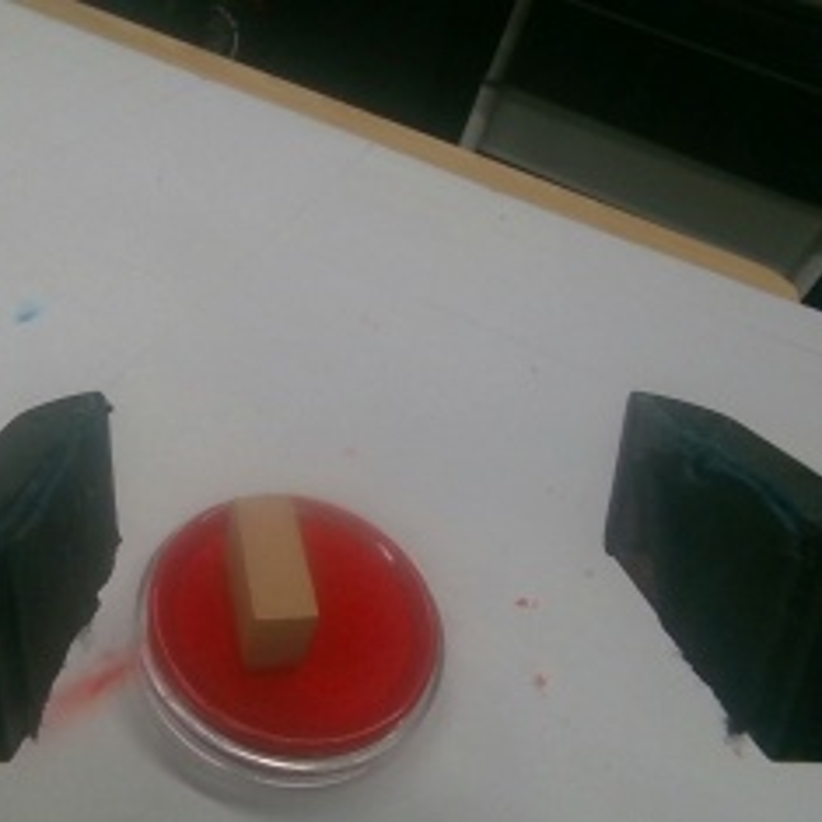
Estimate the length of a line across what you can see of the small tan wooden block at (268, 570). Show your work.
True span ≈ 3.9 cm
Edge pixels: (257, 500), (285, 665)
Apparent span = √((285 − 257)² + (665 − 500)²) = 167 px
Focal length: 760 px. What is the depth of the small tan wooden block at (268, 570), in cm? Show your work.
Depth = focal length × true span ÷ apparent span = 760 × 3.9 ÷ 167 = 17.7 cm
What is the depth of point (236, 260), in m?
0.34
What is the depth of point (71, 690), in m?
0.18
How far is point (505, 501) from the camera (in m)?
0.26
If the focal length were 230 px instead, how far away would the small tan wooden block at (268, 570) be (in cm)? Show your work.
Depth = focal length × true span ÷ apparent span = 230 × 3.9 ÷ 167 = 5.4 cm
